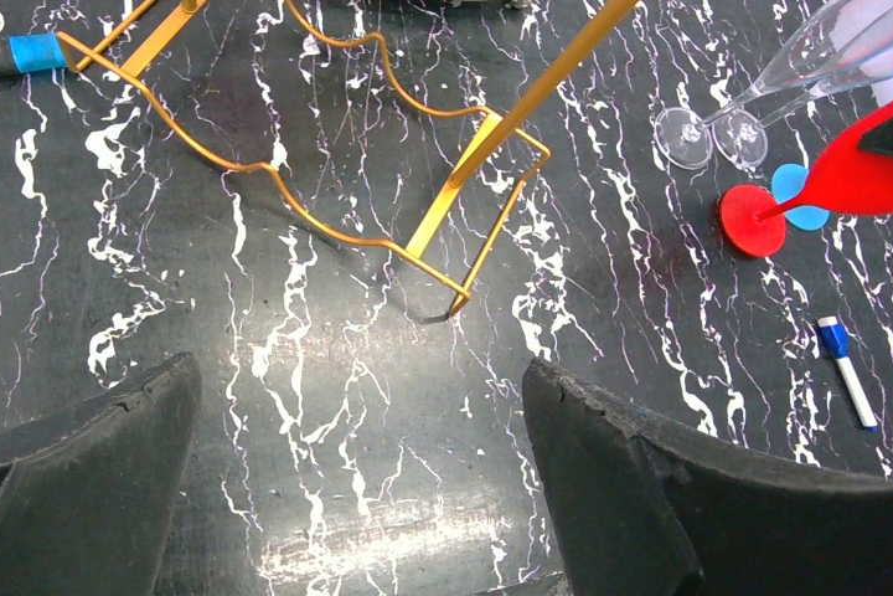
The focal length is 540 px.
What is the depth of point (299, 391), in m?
0.386
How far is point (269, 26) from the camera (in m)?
0.449
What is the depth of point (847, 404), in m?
0.510
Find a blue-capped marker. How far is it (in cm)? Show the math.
Location: (832, 332)
Edge pixels: (826, 317), (875, 427)
Size in pixels = √((875 - 826)² + (427 - 317)²) = 120 px
True size ≈ 11.0 cm
Depth = focal length × true size / size in pixels = 540 × 11.0 / 120 = 49.5 cm
